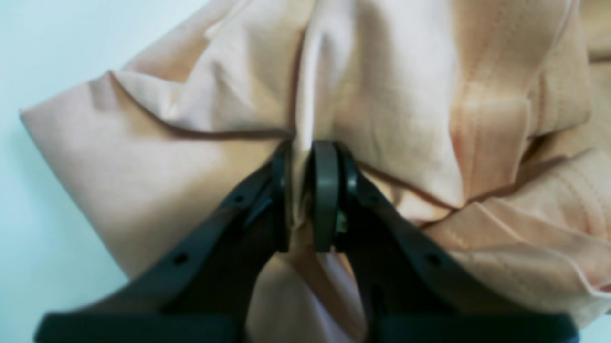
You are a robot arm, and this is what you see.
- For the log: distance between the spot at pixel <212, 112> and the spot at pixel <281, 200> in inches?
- Between the spot at pixel <212, 112> and the spot at pixel <281, 200>, the distance is 2.1 in.
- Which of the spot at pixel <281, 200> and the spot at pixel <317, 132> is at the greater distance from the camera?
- Between the spot at pixel <281, 200> and the spot at pixel <317, 132>, the object deeper in the scene is the spot at pixel <317, 132>.
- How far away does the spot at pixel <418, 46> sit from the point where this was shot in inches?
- The scene depth at the spot at pixel <418, 46> is 3.9 in.
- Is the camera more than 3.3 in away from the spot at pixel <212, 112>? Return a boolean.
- True
